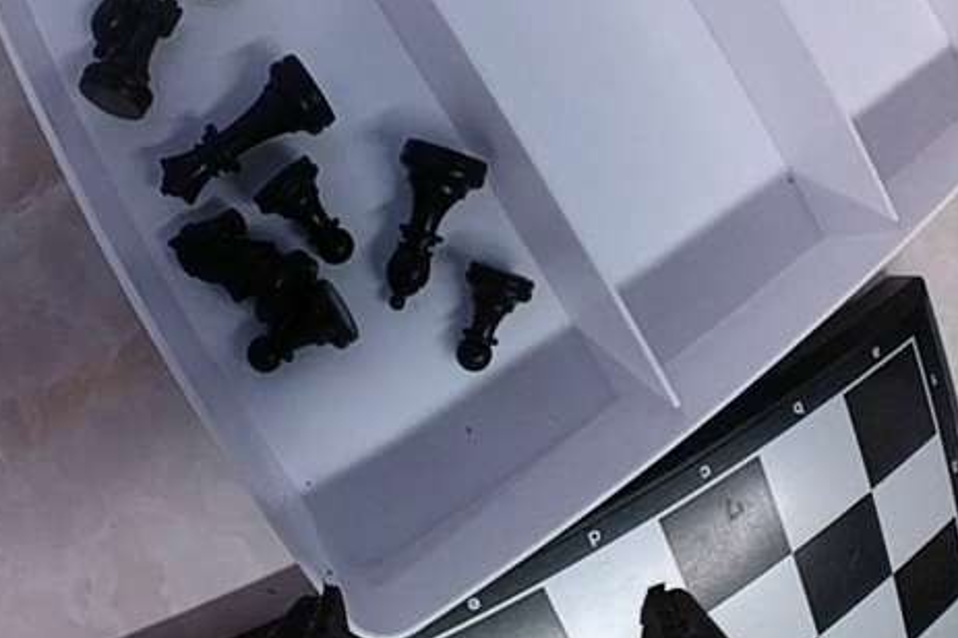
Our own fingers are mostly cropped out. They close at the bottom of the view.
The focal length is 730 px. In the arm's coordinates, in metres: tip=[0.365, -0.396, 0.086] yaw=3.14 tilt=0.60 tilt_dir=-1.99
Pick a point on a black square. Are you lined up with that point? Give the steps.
Black square: pixel (727, 537)
Where the gripper would land if lowered straight down: (410, 510)
Gap right in the picture ≈ 0.077 m
Gap up in the picture ≈ -0.013 m
Picture right, in the arm's axes = (cos(yaw), sin(yaw)) = (cos(3.14), sin(3.14)) = (-1.000, 0.002)
Picture up, in the arm's axes = (-sin(yaw), cos(yaw)) = (-0.002, -1.000)
Move = gap right × picture right + gap up × picture up = 0.077 × (-1.000, 0.002) + (-0.013) × (-0.002, -1.000) = (-0.077, 0.013) m
Target = tip + move = (0.365, -0.396) + (-0.077, 0.013) = (0.288, -0.383) m
Length of the move = √((-0.077)² + 0.013²) = 0.078 m
Lined up (within 0.02 m)? 0.078 ≥ 0.02, so no
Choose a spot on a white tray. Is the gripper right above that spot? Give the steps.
White tray: pixel (714, 13)
Where the gripper would land if lowered straight down: (410, 510)
Gap right in the picture ≈ 0.085 m
Gap up in the picture ≈ 0.125 m
Picture right, in the arm's axes = (cos(yaw), sin(yaw)) = (cos(3.14), sin(3.14)) = (-1.000, 0.002)
Picture up, in the arm's axes = (-sin(yaw), cos(yaw)) = (-0.002, -1.000)
Move = gap right × picture right + gap up × picture up = 0.085 × (-1.000, 0.002) + 0.125 × (-0.002, -1.000) = (-0.085, -0.125) m
Target = tip + move = (0.365, -0.396) + (-0.085, -0.125) = (0.280, -0.521) m
Length of the move = √((-0.085)² + (-0.125)²) = 0.151 m
Lined up (within 0.02 m)? 0.151 ≥ 0.02, so no
